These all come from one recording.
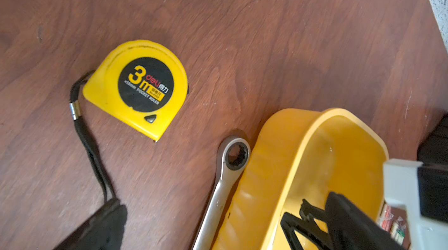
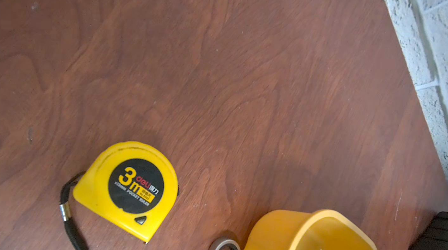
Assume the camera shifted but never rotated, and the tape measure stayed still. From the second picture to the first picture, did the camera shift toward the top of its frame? no
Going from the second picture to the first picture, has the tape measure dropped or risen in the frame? risen
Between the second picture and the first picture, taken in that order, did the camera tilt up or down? down
